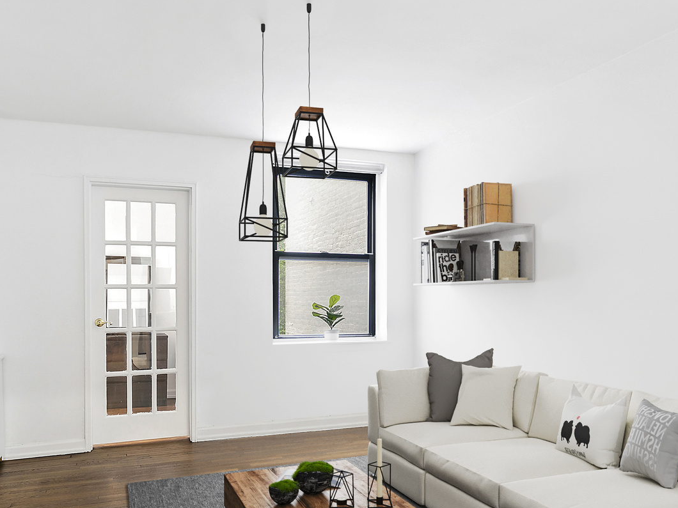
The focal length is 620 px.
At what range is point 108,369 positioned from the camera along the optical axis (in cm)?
497

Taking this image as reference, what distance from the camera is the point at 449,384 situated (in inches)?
157

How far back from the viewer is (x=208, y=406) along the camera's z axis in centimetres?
517

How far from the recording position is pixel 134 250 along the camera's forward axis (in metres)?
5.11

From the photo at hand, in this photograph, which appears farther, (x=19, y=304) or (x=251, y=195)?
(x=19, y=304)

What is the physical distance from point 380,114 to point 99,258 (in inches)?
99.1

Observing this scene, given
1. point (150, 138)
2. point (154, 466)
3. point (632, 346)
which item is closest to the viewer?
point (632, 346)

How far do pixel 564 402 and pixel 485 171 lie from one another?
2113mm

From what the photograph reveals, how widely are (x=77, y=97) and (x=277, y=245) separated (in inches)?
82.7

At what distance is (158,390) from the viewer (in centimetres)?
513

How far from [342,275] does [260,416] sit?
1534 mm

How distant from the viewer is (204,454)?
186 inches

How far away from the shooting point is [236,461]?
4.48m

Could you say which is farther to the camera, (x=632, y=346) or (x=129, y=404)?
(x=129, y=404)

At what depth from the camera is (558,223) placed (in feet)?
13.7

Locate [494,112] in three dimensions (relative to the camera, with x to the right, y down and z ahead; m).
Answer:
(1.18, -1.06, 4.85)

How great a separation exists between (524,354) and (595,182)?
1.31 m

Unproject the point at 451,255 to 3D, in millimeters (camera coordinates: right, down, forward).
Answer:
(898, 23, 5006)

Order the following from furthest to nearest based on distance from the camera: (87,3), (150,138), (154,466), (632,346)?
(150,138) → (154,466) → (632,346) → (87,3)

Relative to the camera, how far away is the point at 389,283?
233 inches

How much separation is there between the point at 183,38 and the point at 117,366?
9.20ft

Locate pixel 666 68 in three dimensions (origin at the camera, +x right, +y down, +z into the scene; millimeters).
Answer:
(1737, -972, 3442)

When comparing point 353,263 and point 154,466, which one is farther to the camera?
point 353,263
